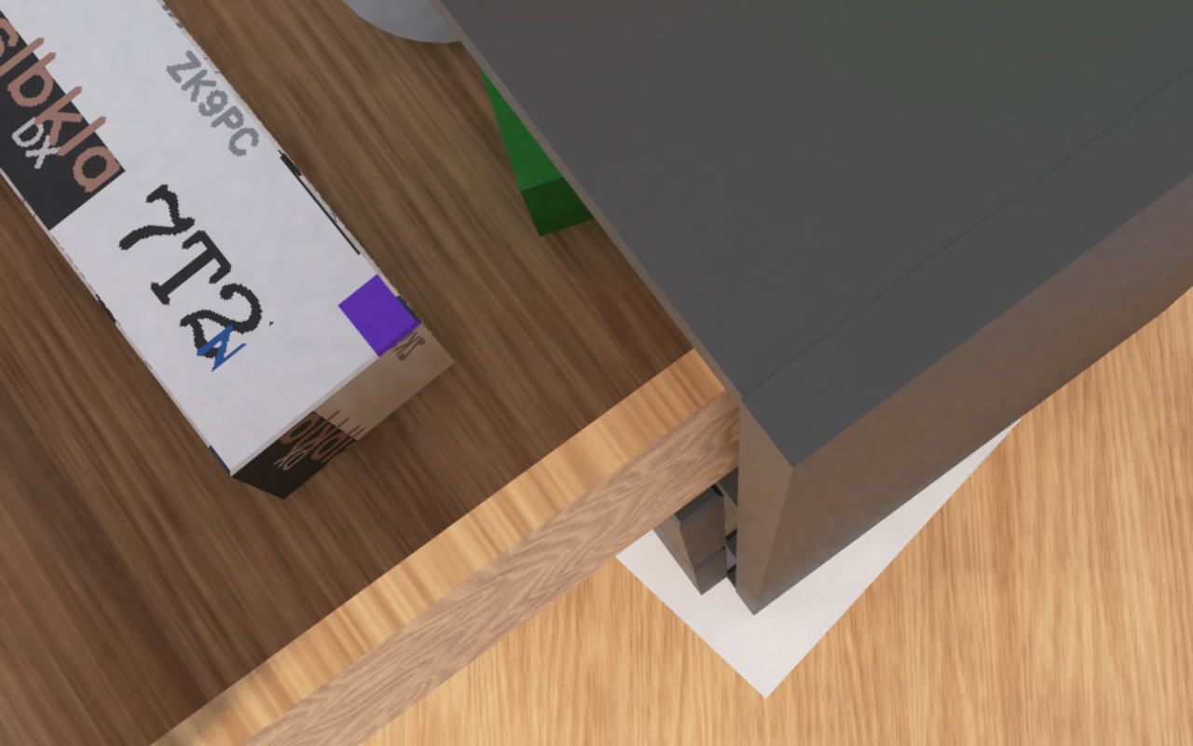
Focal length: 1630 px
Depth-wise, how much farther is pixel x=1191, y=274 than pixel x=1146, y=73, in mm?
272 millimeters.
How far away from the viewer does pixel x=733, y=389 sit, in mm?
215 millimeters.
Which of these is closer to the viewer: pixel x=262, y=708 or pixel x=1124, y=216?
Pixel x=1124, y=216.
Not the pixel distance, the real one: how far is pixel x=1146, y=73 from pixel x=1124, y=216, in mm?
20 millimeters.
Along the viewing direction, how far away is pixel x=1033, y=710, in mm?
595 millimeters.
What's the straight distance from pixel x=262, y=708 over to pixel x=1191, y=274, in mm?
342 millimeters.
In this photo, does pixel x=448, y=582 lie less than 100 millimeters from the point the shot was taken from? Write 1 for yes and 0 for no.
0
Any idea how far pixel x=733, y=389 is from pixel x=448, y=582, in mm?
58 millimeters.
